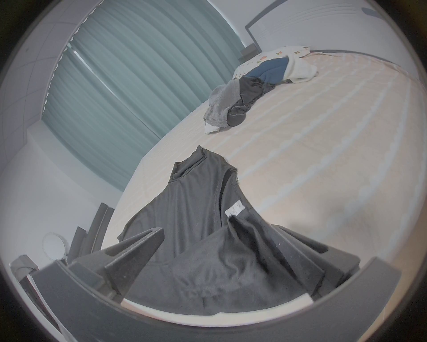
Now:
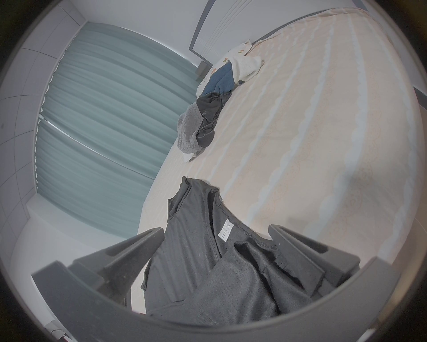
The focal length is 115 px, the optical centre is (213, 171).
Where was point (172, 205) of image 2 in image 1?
[178, 169]
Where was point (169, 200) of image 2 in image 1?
[176, 163]
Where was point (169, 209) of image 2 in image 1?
[173, 172]
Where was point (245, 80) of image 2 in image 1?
[294, 81]
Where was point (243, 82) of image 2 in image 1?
[291, 82]
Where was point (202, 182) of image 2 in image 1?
[221, 158]
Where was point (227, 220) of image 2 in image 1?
[238, 201]
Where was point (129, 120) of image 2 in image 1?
[157, 72]
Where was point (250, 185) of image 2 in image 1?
[272, 178]
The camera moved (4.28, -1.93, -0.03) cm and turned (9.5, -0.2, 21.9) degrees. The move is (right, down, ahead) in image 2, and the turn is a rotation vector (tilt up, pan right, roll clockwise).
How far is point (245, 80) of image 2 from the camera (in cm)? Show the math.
In image 1: (294, 81)
Lens distortion: too large to triangulate
Depth ≈ 35.4 cm
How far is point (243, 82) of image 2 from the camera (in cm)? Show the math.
In image 1: (291, 82)
Lens distortion: too large to triangulate
Depth ≈ 38.2 cm
